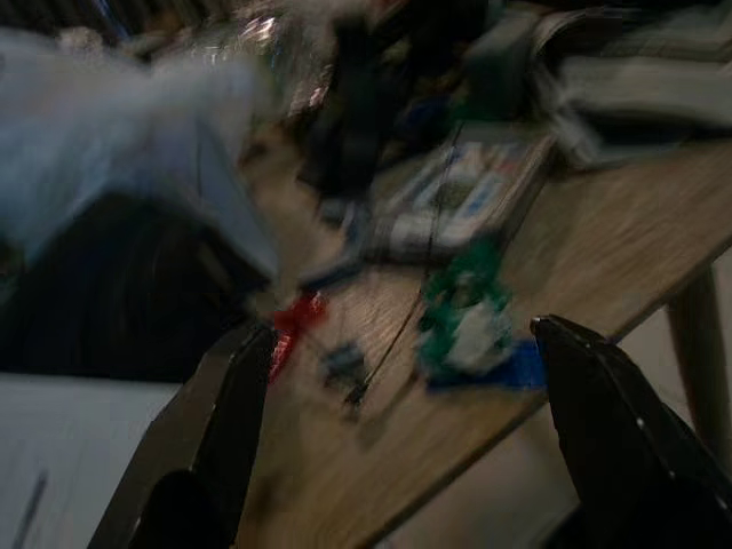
Q: Give me the range from the camera to the wrapper seen at (x=468, y=319). [centimeters] A rough figure will do. Tell me briefly.
A: Maybe 17 cm.
Q: How far is the spot at (x=531, y=137) from me, looking through this camera, in centimeters? A rough figure will do. Answer in a sentence.
A: Its depth is about 25 cm.
Q: How far is the spot at (x=111, y=318) to the wrapper seen at (x=468, y=319), in centimeters? A rough figure will do. Tell me briefly.
A: 13 cm
Q: How long would a straight line from the spot at (x=531, y=137) to the spot at (x=534, y=38) be, in centimeters? A rough figure will do. Answer in a sentence.
A: It comes to 7 cm.
Q: Which lies at the greater depth: the spot at (x=581, y=104) or the spot at (x=96, y=275)? Tell me briefly.
A: Farther: the spot at (x=581, y=104)
Q: How far away does the spot at (x=111, y=318) sit from the point where this was shot, in centimeters? A rough figure will do. Answer in a sentence.
A: The spot at (x=111, y=318) sits about 17 cm away.
Q: Guess how far the spot at (x=256, y=515) is from the lens. [centimeters] A rough figure will do. Tell me briefly.
A: Close to 16 cm.
